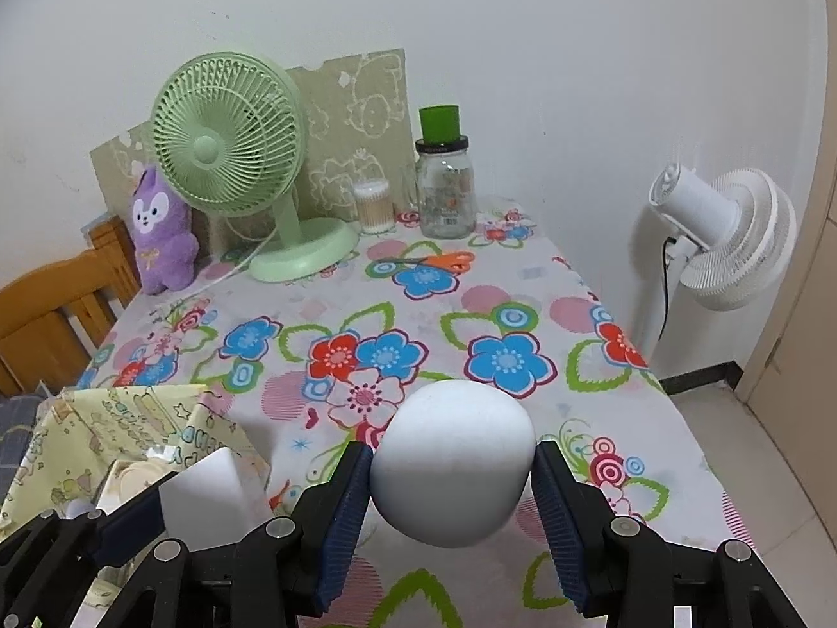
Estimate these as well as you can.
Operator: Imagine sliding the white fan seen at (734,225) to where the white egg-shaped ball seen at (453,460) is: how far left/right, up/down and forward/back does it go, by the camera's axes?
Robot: left by 0.486 m, then down by 0.247 m, then back by 0.413 m
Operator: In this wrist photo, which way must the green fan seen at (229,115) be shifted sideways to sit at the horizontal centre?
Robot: right
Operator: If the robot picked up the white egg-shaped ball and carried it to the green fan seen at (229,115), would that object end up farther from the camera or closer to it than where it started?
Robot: farther
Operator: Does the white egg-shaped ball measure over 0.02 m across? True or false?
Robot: true
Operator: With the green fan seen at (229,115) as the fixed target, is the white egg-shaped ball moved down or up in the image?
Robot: up
